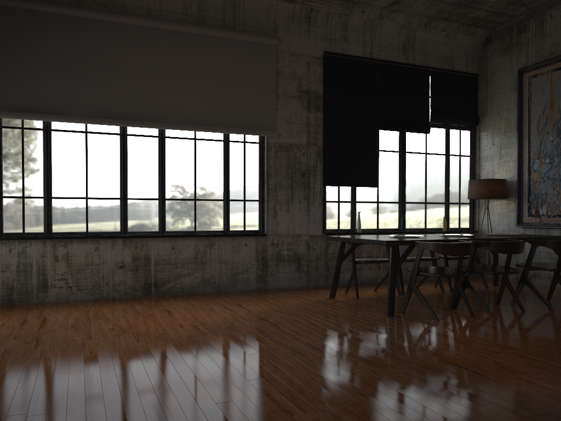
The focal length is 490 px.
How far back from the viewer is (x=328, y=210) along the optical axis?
9.32m

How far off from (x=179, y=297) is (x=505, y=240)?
16.7 feet

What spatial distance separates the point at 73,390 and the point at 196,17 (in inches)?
257

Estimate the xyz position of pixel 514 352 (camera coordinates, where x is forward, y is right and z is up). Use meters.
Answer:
(4.71, 2.27, -1.23)

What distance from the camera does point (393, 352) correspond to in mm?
4719

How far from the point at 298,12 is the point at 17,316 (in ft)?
22.3

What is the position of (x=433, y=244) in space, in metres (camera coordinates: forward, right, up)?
(6.15, 1.94, -0.24)

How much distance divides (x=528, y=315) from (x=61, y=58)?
301 inches

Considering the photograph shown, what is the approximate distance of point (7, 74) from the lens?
23.3 feet

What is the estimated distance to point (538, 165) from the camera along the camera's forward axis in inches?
362

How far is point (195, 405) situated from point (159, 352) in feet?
4.77

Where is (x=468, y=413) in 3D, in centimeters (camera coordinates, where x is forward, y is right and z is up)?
(326, 126, -126)

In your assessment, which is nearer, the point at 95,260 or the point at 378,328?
the point at 378,328

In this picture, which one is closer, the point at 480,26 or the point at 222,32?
the point at 222,32

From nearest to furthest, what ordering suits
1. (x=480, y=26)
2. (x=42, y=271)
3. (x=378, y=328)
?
1. (x=378, y=328)
2. (x=42, y=271)
3. (x=480, y=26)

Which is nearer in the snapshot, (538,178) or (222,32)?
(222,32)

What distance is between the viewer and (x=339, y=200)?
9409 mm

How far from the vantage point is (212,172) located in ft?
27.7

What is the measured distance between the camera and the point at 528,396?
3571mm

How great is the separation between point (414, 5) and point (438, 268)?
17.3ft

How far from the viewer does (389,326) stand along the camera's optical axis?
19.0ft

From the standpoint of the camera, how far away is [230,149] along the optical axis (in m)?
8.55

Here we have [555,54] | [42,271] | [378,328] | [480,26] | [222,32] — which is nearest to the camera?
[378,328]
